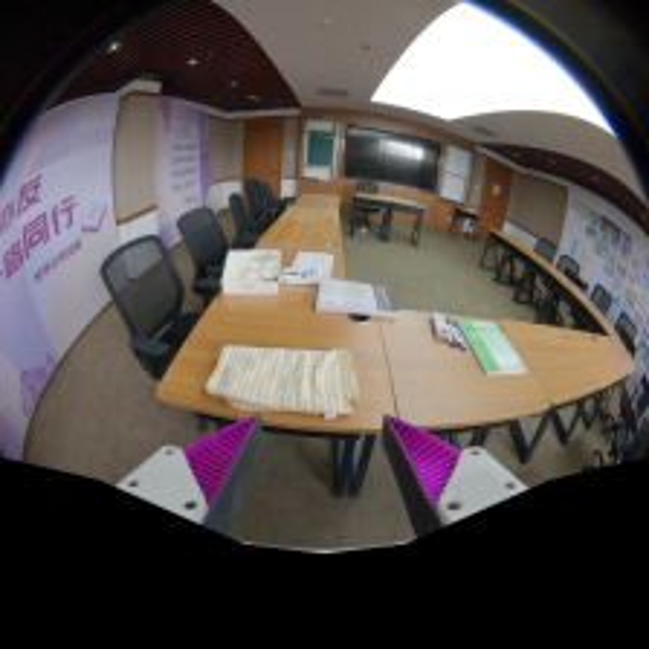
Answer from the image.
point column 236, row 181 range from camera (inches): 198.0
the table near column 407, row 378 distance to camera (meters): 0.637
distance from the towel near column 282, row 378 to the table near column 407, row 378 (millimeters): 322
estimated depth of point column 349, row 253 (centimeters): 351.8
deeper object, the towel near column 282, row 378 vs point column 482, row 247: point column 482, row 247
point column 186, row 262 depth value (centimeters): 296.3
